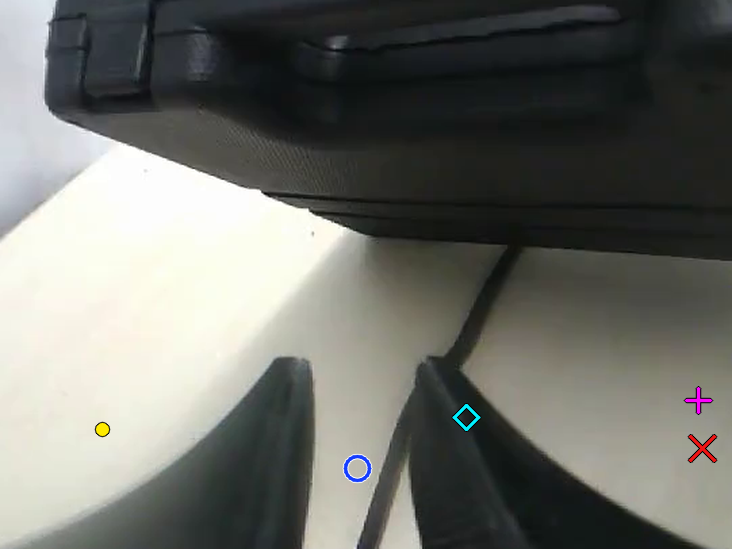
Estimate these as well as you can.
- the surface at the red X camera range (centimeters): 24.2
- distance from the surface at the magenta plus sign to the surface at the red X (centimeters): 1.9
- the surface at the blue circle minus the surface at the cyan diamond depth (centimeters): 19.0
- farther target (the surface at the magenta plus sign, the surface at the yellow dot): surface at the yellow dot
